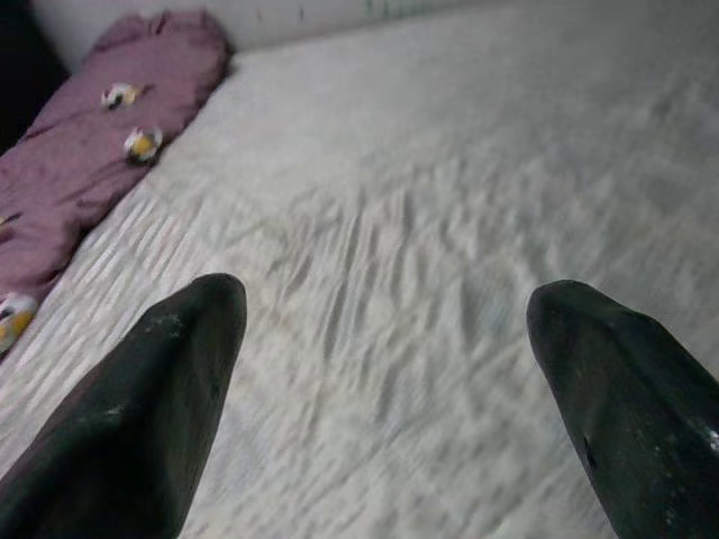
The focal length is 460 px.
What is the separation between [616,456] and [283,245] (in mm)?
563

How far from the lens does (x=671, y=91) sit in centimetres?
65.9

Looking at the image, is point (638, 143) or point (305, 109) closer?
point (638, 143)

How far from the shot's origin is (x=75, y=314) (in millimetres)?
615

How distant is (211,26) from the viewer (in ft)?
3.94

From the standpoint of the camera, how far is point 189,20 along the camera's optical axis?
3.906 feet

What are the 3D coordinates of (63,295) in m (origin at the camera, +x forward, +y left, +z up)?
(0.652, 0.425, -0.040)

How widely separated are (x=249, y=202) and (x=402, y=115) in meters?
0.30

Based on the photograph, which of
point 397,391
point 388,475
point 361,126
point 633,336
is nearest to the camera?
point 633,336

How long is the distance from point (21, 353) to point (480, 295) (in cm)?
57.2

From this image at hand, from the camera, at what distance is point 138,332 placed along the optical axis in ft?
0.23

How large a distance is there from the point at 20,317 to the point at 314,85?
2.225 ft

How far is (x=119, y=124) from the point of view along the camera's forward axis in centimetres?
99.4

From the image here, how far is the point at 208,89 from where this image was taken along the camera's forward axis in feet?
3.55

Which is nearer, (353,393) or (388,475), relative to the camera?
(388,475)

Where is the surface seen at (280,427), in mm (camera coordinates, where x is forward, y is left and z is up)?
(420, 75, -146)

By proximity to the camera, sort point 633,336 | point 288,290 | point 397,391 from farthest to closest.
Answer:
point 288,290
point 397,391
point 633,336

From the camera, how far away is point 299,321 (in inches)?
19.97

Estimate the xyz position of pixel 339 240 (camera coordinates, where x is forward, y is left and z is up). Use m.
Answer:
(0.590, 0.029, 0.035)

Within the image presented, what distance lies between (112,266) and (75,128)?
57.3 centimetres

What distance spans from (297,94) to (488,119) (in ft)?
1.42

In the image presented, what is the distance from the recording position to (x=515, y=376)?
401mm

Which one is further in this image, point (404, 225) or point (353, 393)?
point (404, 225)
